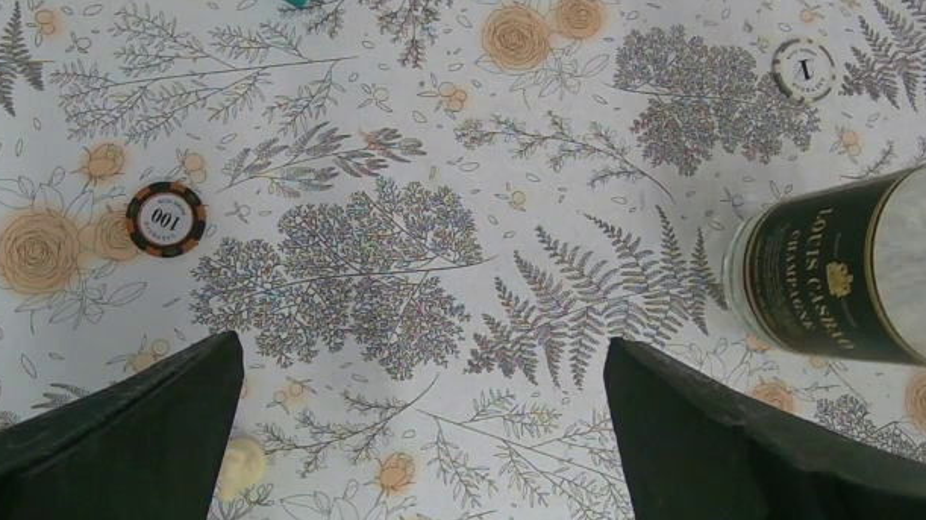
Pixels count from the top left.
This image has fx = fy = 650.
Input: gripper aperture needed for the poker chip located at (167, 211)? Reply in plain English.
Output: Close to 3.9 centimeters.
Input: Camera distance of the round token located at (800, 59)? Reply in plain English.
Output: The round token located at (800, 59) sits about 39.0 centimeters away.
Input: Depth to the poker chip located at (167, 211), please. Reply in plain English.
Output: The depth is 33.4 centimeters.
